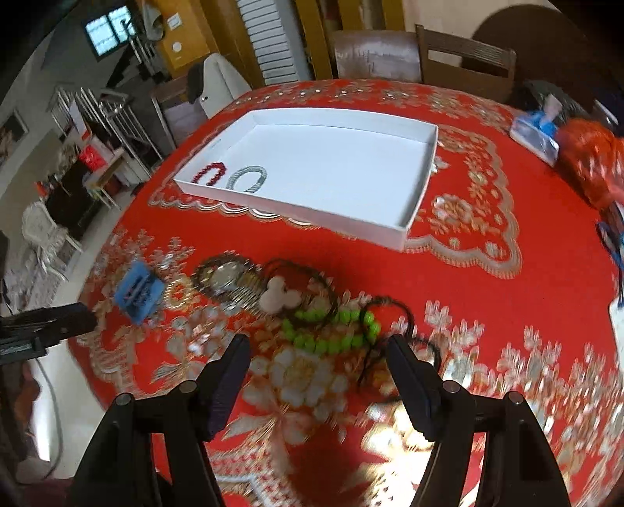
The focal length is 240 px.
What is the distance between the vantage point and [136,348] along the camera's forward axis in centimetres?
21.7

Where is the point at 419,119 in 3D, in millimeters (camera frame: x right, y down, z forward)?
(181, -272, 324)

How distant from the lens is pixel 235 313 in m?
0.214

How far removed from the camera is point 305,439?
0.153 metres

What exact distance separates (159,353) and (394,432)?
0.773ft

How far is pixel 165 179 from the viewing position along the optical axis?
0.381m

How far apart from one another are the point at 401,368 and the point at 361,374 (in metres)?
0.083

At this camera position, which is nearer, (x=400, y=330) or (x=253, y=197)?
(x=400, y=330)

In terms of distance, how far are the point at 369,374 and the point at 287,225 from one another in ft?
0.553

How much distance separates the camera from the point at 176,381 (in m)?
0.191

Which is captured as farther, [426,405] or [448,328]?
[448,328]

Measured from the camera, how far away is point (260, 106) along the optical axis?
1.523 ft

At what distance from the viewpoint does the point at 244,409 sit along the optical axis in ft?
0.562

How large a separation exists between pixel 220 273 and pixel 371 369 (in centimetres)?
16.3

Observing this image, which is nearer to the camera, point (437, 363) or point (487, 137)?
point (437, 363)

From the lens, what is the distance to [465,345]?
16.1 cm

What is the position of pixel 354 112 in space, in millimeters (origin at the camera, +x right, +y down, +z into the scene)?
(60, -249, 300)

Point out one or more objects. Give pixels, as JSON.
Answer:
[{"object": "green bead bracelet", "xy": [332, 332]}, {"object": "orange bag", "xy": [589, 168]}]
